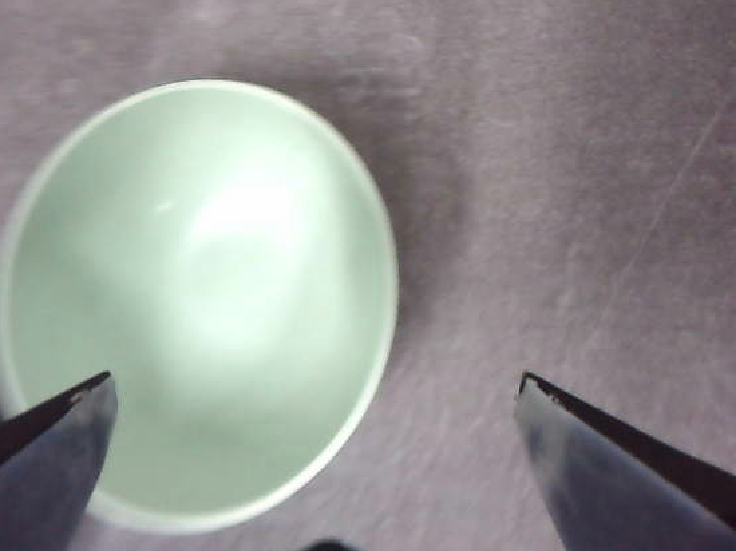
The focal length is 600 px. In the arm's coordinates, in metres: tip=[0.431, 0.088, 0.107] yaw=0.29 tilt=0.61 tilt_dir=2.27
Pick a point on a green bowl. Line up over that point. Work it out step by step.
Green bowl: pixel (196, 250)
Going straight down, the gripper lands at: (354, 387)
Gap right in the image ≈ -0.076 m
Gap up in the image ≈ 0.053 m
Image right, in the arm's axes = (cos(yaw), sin(yaw)) = (cos(0.29), sin(0.29)) = (0.958, 0.286)
Image up, in the arm's axes = (-sin(yaw), cos(yaw)) = (-0.286, 0.958)
Move = gap right · image right + gap up · image up = -0.076 · (0.958, 0.286) + 0.053 · (-0.286, 0.958) = (-0.088, 0.029) m
New position = tip + move = (0.431, 0.088) + (-0.088, 0.029) = (0.343, 0.117) m
Distance to move = √((-0.088)² + 0.029²) = 0.093 m
Lined up before the move (within 0.02 m)? 0.093 ≥ 0.02, so no
